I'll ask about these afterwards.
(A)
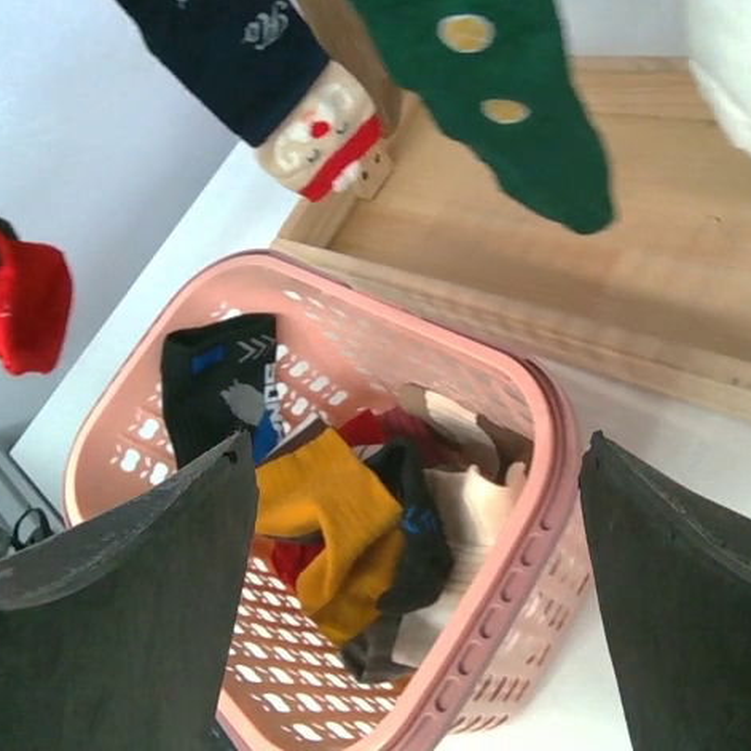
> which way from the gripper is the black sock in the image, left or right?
left
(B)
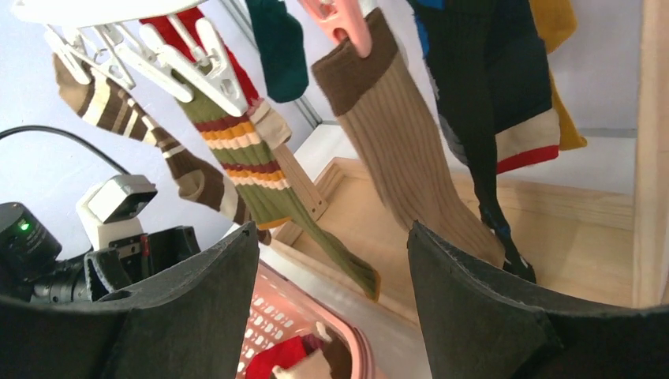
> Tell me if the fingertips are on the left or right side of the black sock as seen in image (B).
left
